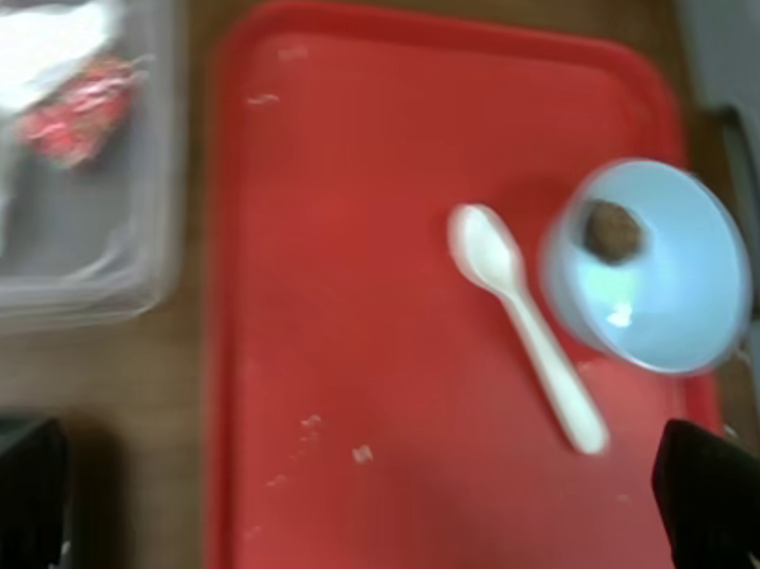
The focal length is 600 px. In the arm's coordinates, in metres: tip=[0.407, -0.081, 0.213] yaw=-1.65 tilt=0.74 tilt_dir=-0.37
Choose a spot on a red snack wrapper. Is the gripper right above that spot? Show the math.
Red snack wrapper: at (67, 126)
Spot straight below the gripper: (251, 407)
Error right in the image ~ -0.098 m
Error up in the image ~ 0.130 m
Image right, in the arm's axes = (cos(yaw), sin(yaw)) = (cos(-1.65), sin(-1.65)) = (-0.079, -0.997)
Image up, in the arm's axes = (-sin(yaw), cos(yaw)) = (0.997, -0.079)
Move = error right * image right + error up * image up = -0.098 * (-0.079, -0.997) + 0.130 * (0.997, -0.079) = (0.137, 0.087) m
New position = tip + move = (0.407, -0.081) + (0.137, 0.087) = (0.544, 0.006) m
Length of the move = sqrt(0.137**2 + 0.087**2) = 0.162 m
Lined up (within 0.02 m)? 0.162 >= 0.02, so no
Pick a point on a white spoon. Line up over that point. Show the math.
White spoon: at (484, 247)
Spot straight below the gripper: (251, 407)
Error right in the image ~ 0.126 m
Error up in the image ~ 0.089 m
Image right, in the arm's axes = (cos(yaw), sin(yaw)) = (cos(-1.65), sin(-1.65)) = (-0.079, -0.997)
Image up, in the arm's axes = (-sin(yaw), cos(yaw)) = (0.997, -0.079)
Move = error right * image right + error up * image up = 0.126 * (-0.079, -0.997) + 0.089 * (0.997, -0.079) = (0.079, -0.133) m
New position = tip + move = (0.407, -0.081) + (0.079, -0.133) = (0.486, -0.214) m
Length of the move = sqrt(0.079**2 + (-0.133)**2) = 0.155 m
Lined up already (within 0.02 m)? 0.155 >= 0.02, so no
